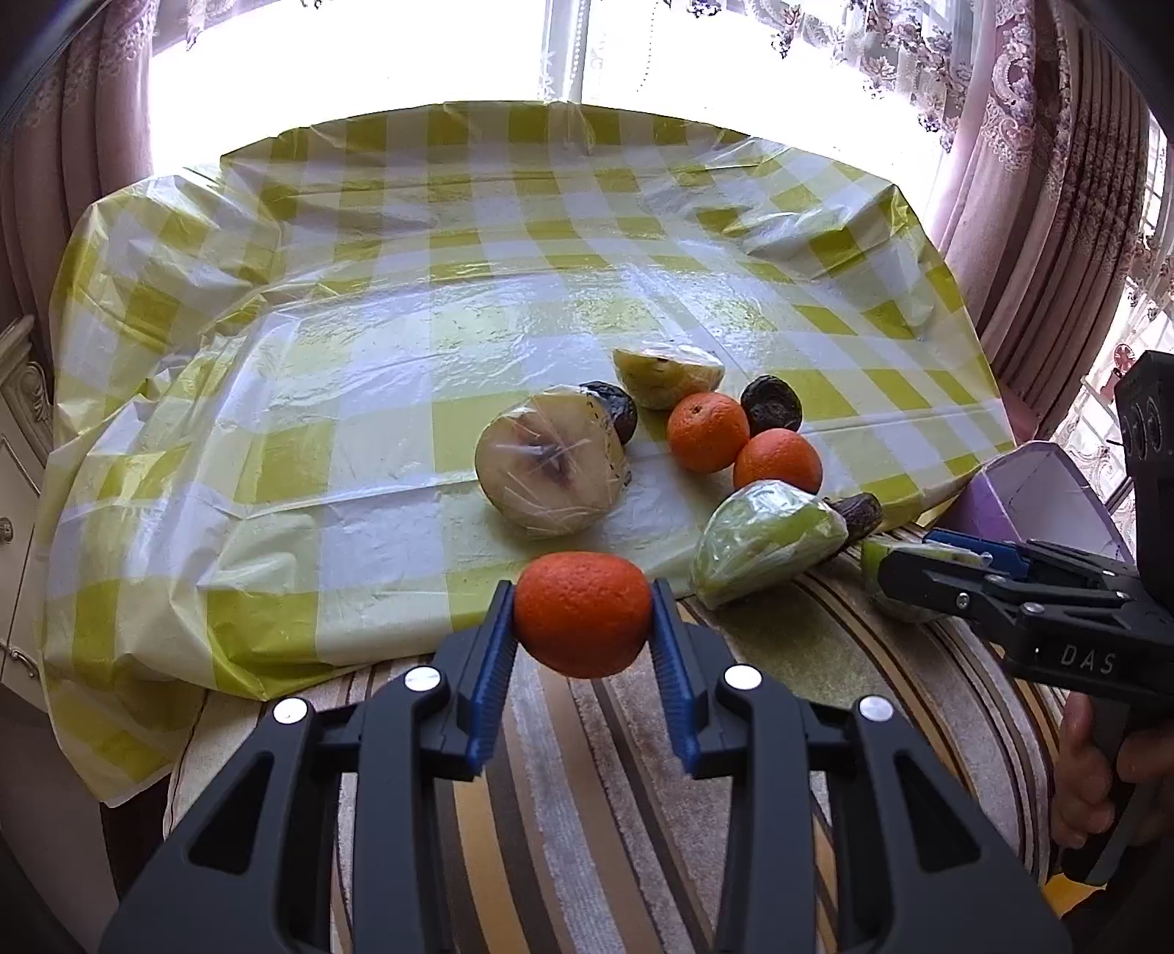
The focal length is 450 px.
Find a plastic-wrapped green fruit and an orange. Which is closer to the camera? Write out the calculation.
Plastic-wrapped green fruit: at (658, 376), depth ≈ 22.5 cm
Orange: at (580, 607), depth ≈ 10.4 cm
Depths: 10.4 < 22.5
Answer: orange
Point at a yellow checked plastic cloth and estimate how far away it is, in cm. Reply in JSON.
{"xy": [295, 336], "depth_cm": 28.8}
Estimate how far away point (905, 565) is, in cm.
13.3
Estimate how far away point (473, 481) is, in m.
0.209
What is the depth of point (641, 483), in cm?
21.9
